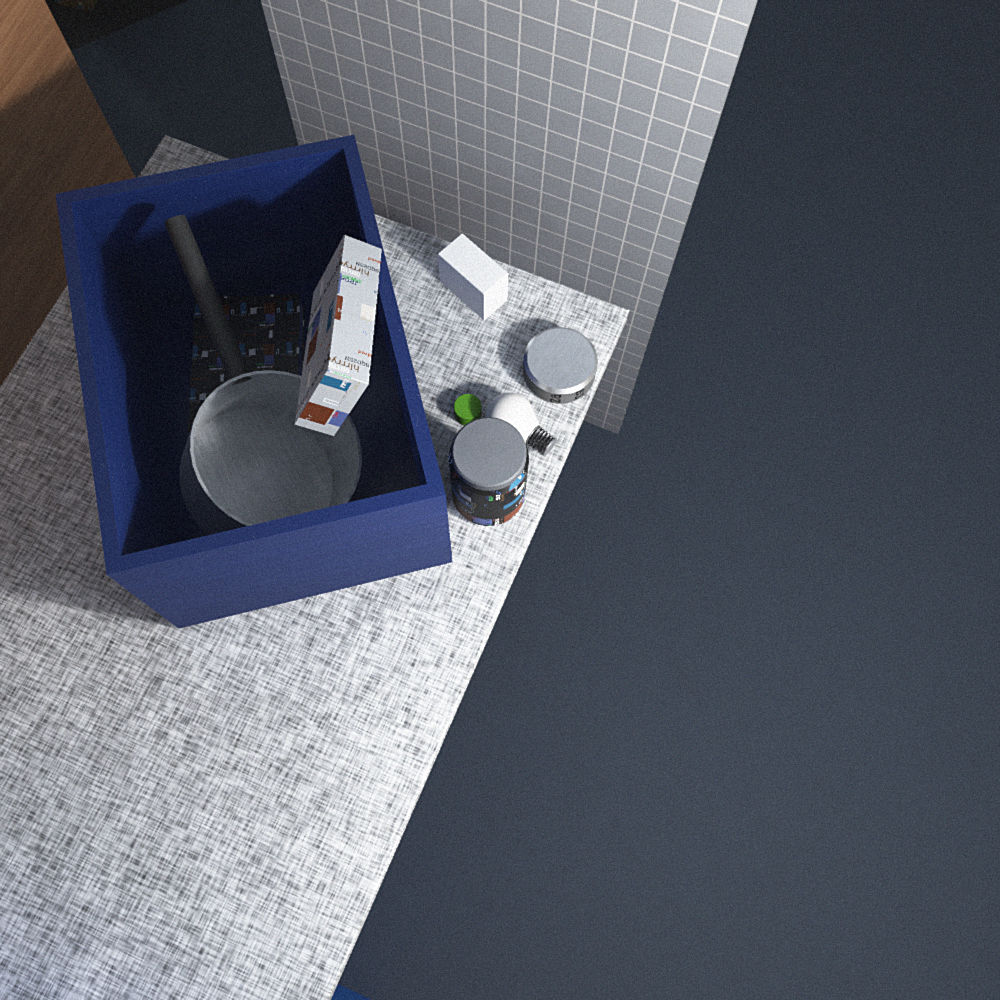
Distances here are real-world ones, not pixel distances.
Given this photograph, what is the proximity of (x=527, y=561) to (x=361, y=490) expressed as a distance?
0.997 meters

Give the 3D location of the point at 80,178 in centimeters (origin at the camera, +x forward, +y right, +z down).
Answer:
(133.9, -55.3, -42.4)

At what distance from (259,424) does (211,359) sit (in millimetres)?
112

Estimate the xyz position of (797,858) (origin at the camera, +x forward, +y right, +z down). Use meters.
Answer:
(1.915, 0.561, 0.675)

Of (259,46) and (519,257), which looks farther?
(259,46)

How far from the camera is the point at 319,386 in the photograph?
901 millimetres

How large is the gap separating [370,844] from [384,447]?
42.6cm

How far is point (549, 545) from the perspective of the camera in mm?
2112

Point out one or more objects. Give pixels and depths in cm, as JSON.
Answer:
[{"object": "jar", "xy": [488, 471], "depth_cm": 101.4}, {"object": "can", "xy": [559, 365], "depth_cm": 115.4}]

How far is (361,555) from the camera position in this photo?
1006mm

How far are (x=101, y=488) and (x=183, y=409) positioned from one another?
27.9 centimetres

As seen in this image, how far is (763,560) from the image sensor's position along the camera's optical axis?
210.8cm

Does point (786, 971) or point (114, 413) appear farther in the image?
point (786, 971)

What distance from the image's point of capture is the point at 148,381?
45.48 inches

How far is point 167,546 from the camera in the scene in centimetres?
88.4

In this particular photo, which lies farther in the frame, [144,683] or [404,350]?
[144,683]

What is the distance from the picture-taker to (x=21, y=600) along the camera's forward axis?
1090mm

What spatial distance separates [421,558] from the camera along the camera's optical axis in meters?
1.068
